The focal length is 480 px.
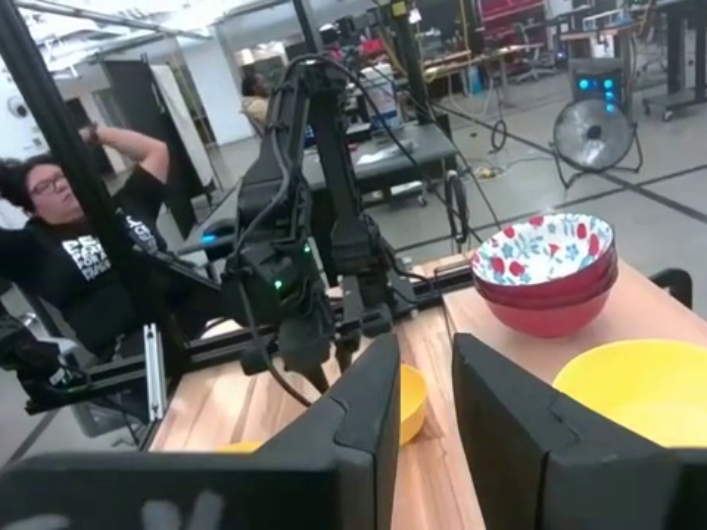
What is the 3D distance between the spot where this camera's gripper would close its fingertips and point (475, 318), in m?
0.390

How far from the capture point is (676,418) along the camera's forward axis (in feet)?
1.004

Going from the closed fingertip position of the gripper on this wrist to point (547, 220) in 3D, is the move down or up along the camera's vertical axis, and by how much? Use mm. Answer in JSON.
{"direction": "up", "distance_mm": 63}

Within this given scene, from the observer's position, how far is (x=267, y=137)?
1.872 feet

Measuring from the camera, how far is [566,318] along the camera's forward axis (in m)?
0.374

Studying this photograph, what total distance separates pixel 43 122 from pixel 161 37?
4.801m

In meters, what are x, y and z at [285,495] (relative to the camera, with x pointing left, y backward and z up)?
(0.005, -0.036, -0.017)

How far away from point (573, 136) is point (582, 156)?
0.180 meters

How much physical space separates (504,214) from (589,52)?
236.5 centimetres

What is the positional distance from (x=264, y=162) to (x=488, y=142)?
14.702 feet

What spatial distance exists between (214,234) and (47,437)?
1.803m

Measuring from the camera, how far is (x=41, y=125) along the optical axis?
2.201ft

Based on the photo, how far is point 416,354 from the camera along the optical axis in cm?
70.8

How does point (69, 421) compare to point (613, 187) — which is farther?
point (613, 187)

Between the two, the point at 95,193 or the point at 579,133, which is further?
the point at 579,133

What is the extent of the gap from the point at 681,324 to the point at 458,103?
5.276 m

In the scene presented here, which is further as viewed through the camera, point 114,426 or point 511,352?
point 114,426

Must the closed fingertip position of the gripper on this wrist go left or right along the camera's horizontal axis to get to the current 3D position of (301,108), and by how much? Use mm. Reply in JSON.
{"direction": "left", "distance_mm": 81}

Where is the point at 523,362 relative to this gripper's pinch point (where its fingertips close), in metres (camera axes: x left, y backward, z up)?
(-0.129, -0.293, -0.064)

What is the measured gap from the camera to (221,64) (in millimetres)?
4951

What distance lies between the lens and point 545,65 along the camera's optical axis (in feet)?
16.417

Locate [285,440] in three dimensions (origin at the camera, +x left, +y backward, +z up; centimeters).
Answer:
(0.9, -6.1, -2.2)

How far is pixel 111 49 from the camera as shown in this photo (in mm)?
4700

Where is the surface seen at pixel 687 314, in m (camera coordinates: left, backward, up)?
(-0.286, -0.392, -0.042)

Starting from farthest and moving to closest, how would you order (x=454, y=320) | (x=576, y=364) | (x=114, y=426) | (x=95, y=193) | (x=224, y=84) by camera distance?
(x=224, y=84) > (x=114, y=426) > (x=95, y=193) > (x=454, y=320) > (x=576, y=364)

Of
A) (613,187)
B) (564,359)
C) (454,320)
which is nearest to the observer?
(564,359)

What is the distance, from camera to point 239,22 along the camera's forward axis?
4.759 meters
